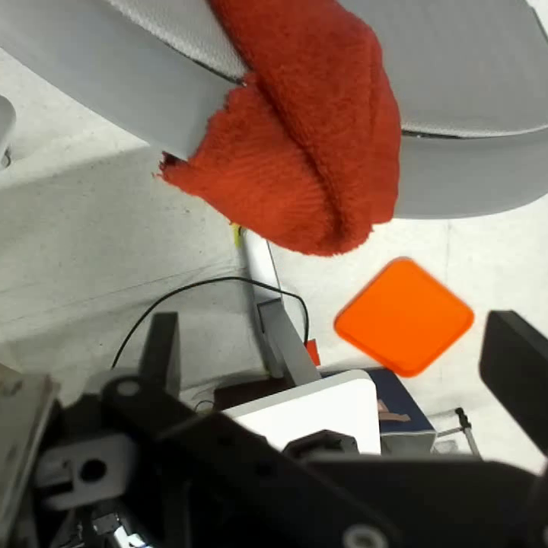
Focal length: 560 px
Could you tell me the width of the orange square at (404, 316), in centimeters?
approx. 30.2 centimeters
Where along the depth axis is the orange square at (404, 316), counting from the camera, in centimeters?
approx. 163.4 centimeters
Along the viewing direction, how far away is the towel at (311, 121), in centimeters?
approx. 26.0 centimeters
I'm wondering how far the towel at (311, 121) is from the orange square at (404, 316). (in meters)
approx. 1.464 meters
